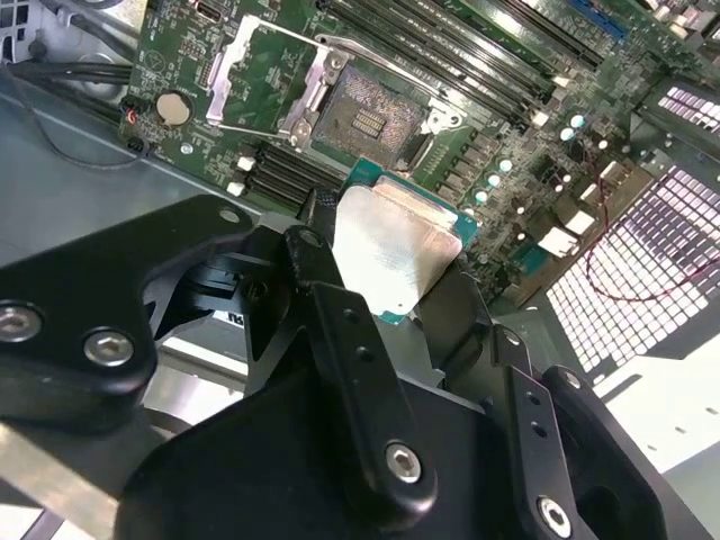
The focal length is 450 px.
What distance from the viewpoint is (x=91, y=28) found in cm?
27.0

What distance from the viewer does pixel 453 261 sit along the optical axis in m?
0.147

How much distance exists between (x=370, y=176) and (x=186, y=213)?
0.188ft

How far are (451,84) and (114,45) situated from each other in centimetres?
21.1

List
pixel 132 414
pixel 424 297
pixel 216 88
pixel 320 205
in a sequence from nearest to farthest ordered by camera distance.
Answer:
1. pixel 132 414
2. pixel 320 205
3. pixel 424 297
4. pixel 216 88

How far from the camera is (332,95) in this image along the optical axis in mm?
274

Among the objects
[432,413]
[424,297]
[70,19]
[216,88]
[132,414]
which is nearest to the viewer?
[132,414]

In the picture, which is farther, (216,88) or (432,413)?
(216,88)

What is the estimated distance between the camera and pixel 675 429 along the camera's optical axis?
0.503 meters

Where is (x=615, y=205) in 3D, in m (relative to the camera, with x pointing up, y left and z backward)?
(0.041, -0.167, -0.286)

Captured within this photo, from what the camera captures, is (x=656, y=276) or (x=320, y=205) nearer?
(x=320, y=205)

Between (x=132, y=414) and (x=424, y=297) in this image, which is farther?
(x=424, y=297)

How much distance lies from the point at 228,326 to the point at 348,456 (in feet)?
0.579

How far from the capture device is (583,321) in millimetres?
275

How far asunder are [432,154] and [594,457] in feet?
0.766

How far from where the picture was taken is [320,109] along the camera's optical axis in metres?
0.280

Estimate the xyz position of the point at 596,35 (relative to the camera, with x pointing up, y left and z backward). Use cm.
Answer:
(13.4, -13.7, -25.3)

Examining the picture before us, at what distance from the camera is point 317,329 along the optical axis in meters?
0.081

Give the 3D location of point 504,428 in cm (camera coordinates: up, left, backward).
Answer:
(-3.0, -2.8, -8.3)

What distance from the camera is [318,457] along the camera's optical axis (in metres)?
0.065

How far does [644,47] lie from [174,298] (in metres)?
0.293

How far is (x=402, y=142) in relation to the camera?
291 millimetres
